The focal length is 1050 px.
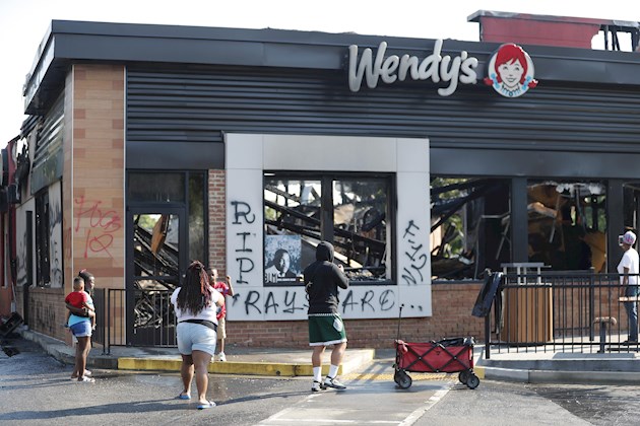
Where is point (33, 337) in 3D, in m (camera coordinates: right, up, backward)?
(-6.02, -2.61, -21.97)

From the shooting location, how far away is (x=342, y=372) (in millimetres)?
14234

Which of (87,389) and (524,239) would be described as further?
(524,239)

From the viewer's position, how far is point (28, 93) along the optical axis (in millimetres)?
21125

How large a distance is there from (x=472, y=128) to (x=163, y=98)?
18.1 feet

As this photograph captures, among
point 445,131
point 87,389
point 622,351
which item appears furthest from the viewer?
point 445,131

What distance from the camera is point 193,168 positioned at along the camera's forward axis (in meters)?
17.5

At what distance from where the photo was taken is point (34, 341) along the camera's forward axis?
854 inches

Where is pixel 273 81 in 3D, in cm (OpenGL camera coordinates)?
(-79, 225, -1789)

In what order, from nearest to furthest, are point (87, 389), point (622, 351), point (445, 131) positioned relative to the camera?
point (87, 389) → point (622, 351) → point (445, 131)

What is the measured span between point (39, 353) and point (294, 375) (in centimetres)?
661

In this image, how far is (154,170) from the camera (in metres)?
17.4

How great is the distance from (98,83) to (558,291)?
8267 mm

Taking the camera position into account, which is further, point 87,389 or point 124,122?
point 124,122

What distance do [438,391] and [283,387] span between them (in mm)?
1907

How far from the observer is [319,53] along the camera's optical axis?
704 inches

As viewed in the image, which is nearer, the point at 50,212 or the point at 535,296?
the point at 535,296

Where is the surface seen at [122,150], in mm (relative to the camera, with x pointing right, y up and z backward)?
(-3247, 1027, -17203)

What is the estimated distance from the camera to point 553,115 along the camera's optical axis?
19250mm

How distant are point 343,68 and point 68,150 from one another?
16.0 ft

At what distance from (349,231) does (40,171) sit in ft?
24.1

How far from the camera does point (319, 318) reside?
12.5m

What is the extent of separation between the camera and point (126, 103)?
1728 centimetres
